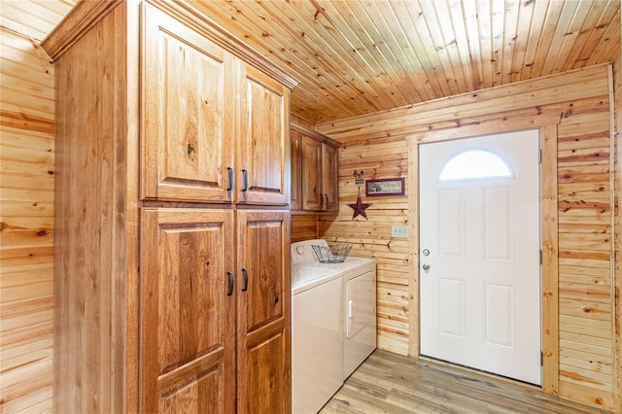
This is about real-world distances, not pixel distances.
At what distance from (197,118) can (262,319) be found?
104cm

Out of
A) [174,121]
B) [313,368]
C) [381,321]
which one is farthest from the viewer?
[381,321]

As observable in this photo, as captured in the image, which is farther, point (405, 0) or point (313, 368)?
point (313, 368)

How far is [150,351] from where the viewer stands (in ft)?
3.44

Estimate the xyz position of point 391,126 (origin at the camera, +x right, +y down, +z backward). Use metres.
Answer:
(0.83, -0.83, -3.00)

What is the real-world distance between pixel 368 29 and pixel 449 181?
62.3 inches

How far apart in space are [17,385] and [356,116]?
10.4 ft

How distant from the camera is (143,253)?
104cm

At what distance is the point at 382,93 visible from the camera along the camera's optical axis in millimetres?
2637

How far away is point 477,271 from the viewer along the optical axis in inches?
101

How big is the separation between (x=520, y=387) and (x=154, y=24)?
11.1ft

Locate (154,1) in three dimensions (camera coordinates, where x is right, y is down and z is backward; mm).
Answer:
(-567, -743, -1053)

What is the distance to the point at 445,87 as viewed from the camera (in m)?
2.53

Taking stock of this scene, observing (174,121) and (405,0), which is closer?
(174,121)

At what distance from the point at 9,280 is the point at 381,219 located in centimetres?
271

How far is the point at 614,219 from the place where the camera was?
6.73ft

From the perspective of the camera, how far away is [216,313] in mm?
1286

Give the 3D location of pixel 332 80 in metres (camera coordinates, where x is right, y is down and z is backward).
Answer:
(0.18, -1.03, -2.36)

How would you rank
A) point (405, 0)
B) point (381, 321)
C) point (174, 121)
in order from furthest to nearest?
point (381, 321)
point (405, 0)
point (174, 121)

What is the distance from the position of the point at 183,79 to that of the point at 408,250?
96.1 inches

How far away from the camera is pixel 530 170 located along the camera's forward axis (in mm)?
2369

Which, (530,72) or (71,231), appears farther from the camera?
(530,72)

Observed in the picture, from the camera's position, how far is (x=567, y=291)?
221 centimetres
